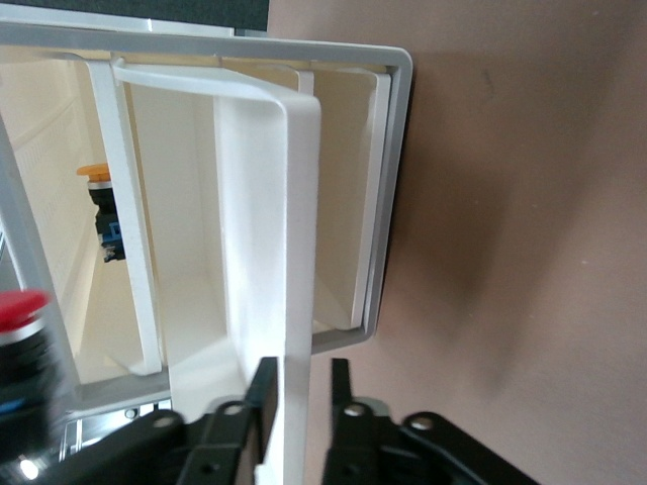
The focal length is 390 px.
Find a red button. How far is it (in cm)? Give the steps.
Position in the image: (18, 303)
Edges: (24, 290), (24, 324)
Span in the image = 324 - 290 = 34 px
Real span ~ 2.3 cm
Depth = focal length * real span / span in the image = 390 * 2.3 / 34 = 26.4 cm
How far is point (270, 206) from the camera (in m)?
0.174
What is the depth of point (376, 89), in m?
0.313
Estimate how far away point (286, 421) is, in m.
0.163
